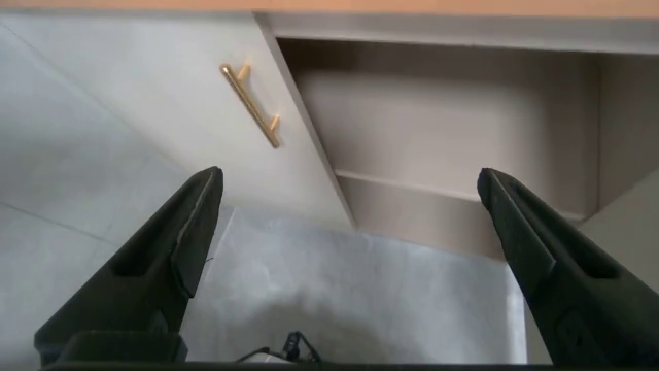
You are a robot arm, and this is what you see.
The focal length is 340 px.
**Say the depth of pixel 573,213.**
51.1 centimetres

**So how far away from us is pixel 297,326 in this picture?**
92.1 centimetres

**Give me the depth of pixel 284,293.**
96.9 centimetres

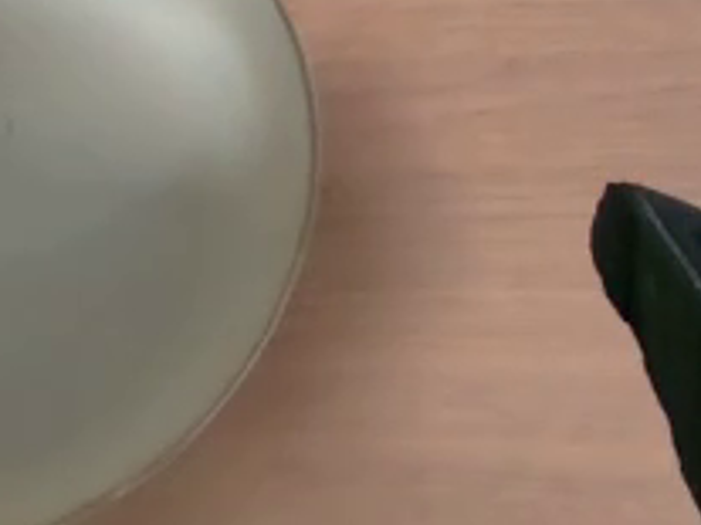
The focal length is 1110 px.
**Say the depth of pixel 69,52.**
21.9 centimetres

**So how far away from us is pixel 272,52 in this picture?**
20.5 centimetres

**Give me the depth of pixel 628,506.**
21.3 centimetres

